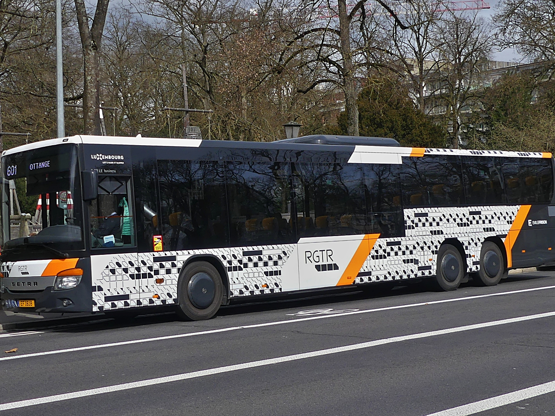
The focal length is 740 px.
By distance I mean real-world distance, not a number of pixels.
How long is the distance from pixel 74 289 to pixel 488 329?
6.10m

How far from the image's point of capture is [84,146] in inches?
456

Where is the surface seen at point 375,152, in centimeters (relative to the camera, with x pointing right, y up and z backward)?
(211, 119, -1602)

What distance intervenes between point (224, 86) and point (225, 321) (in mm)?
18460

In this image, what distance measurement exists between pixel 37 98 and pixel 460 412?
37.2 meters

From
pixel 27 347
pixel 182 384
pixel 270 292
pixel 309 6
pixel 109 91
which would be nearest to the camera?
pixel 182 384

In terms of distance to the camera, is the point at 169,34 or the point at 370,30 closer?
the point at 370,30

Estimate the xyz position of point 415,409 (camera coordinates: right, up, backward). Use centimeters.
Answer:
(113, -164, -608)

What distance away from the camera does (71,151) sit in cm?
1152

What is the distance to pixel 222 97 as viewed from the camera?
3247cm

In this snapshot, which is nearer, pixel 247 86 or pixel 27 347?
pixel 27 347

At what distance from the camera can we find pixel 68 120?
130 ft

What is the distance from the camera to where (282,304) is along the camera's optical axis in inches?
605

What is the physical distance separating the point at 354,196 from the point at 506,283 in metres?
5.71

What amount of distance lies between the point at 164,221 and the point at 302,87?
58.2ft

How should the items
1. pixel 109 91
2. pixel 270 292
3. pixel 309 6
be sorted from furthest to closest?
pixel 109 91
pixel 309 6
pixel 270 292

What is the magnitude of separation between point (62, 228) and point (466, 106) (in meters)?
47.9

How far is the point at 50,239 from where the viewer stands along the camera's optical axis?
11.5m

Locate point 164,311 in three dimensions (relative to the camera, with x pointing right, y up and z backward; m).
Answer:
(-2.29, -2.10, -15.02)

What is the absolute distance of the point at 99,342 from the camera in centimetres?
1044

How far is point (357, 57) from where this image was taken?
23960 millimetres

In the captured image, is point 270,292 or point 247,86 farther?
point 247,86

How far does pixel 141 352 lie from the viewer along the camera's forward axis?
30.8 ft
